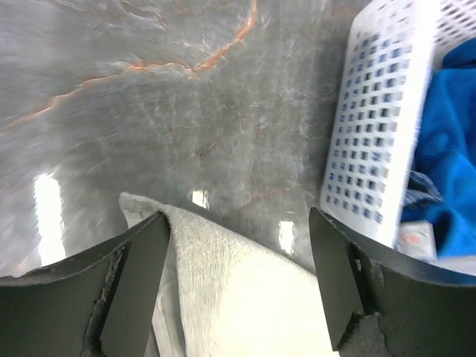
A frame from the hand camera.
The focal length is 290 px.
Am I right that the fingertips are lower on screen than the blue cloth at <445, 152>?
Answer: Yes
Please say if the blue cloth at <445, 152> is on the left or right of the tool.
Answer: right
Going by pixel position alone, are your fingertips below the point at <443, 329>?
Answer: No
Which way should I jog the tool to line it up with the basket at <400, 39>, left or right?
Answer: right
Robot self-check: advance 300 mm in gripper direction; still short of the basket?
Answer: No
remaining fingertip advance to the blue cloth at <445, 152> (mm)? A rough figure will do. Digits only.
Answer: 100
